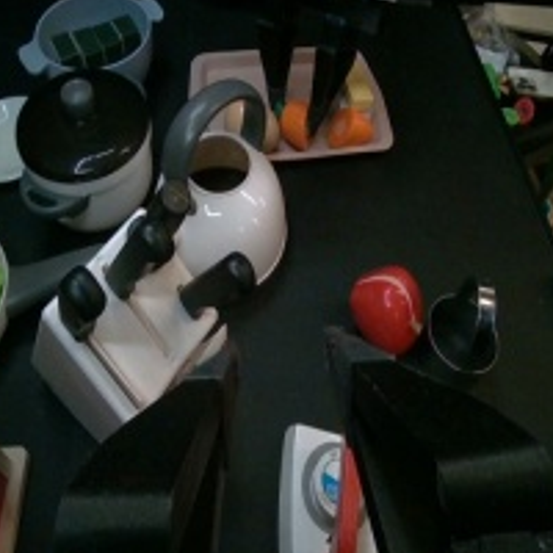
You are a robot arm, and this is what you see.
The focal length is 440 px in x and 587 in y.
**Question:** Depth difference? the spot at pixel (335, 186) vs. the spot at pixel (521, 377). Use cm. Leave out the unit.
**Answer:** 7.6

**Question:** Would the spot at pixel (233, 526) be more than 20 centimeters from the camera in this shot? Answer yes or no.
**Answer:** Yes

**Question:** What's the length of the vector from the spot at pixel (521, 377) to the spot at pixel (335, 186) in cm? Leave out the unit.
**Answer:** 20.1

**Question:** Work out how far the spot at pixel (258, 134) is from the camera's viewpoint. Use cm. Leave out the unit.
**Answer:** 34.7

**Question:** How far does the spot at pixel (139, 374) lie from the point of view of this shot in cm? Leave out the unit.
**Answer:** 21.5

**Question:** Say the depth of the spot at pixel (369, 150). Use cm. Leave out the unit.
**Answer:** 43.5

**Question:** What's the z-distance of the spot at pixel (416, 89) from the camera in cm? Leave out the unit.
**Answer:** 49.1

